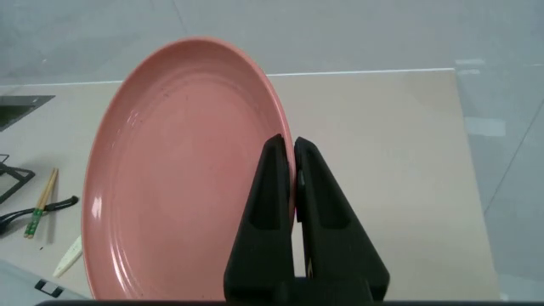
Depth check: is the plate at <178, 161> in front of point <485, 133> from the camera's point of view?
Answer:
Yes
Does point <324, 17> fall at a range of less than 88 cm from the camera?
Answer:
Yes
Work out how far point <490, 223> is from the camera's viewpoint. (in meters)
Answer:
0.803 m.
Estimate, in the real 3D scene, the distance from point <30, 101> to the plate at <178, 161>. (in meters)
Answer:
1.208 m
